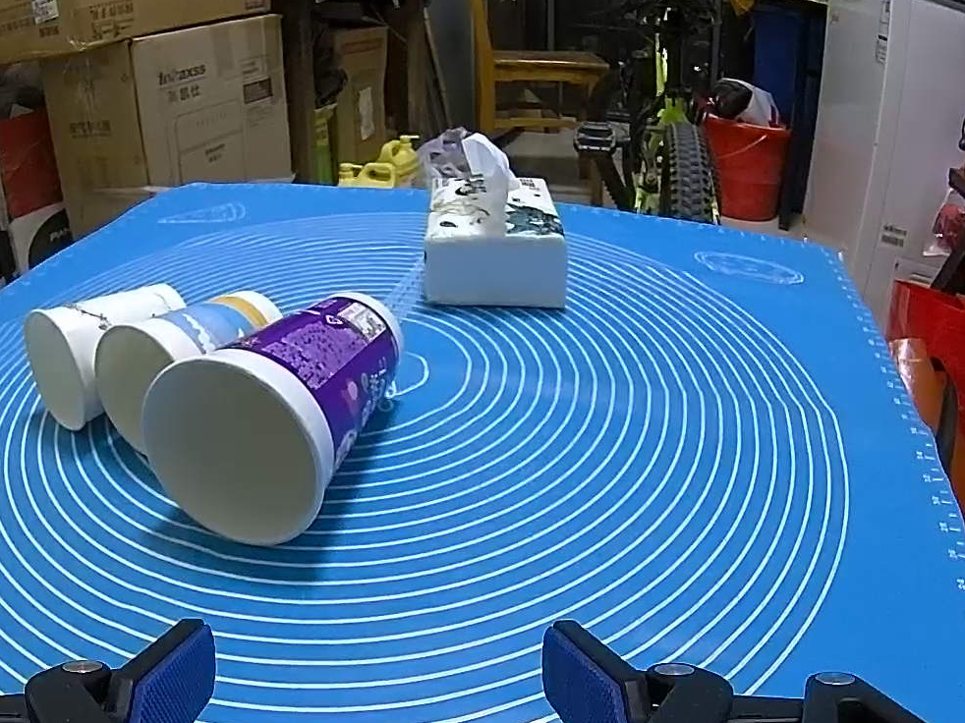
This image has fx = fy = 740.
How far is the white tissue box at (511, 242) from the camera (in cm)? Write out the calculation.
Physical size ≈ 8.8 cm
Opposite edges: (424, 240), (565, 244)
Size in pixels = √((565 - 424)² + (244 - 240)²) = 141 px
Distance = focal length · physical size / size in pixels = 740 · 8.8 / 141 = 46.2 cm
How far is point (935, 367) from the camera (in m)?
0.593
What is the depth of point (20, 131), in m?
1.080
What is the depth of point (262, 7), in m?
1.156
